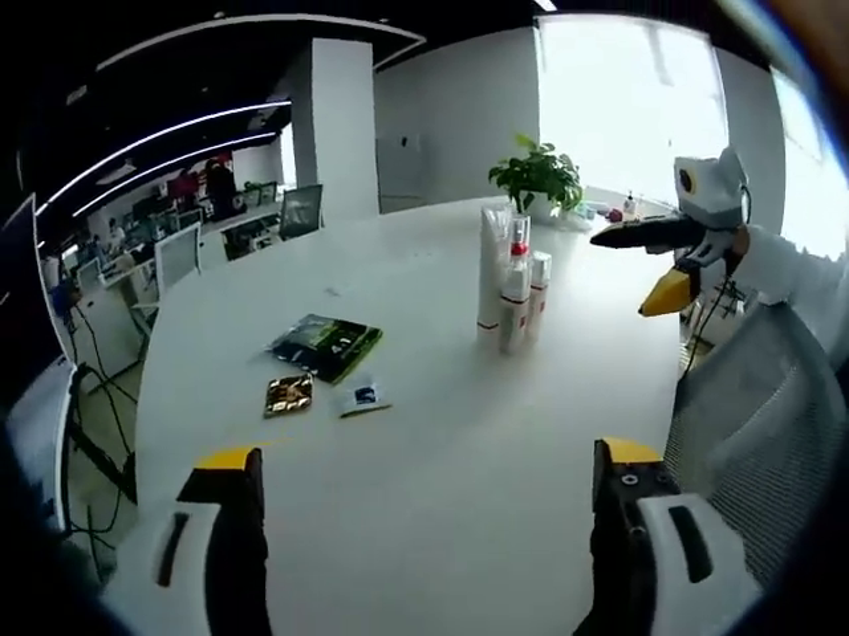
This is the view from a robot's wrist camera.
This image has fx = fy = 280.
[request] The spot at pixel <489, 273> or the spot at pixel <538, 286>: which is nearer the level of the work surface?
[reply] spot at pixel <538, 286>
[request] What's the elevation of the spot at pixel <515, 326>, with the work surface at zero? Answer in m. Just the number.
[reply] 0.048
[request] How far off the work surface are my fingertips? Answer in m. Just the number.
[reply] 0.126
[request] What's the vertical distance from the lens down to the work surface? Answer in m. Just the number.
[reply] 0.235
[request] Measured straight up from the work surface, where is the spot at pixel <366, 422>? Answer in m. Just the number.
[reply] 0.000
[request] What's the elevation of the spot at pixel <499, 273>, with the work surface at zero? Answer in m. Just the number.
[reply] 0.108
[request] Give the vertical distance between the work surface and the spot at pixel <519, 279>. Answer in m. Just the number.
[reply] 0.106
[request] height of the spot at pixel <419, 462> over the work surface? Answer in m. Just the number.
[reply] 0.000
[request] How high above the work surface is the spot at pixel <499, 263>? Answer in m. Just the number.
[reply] 0.120
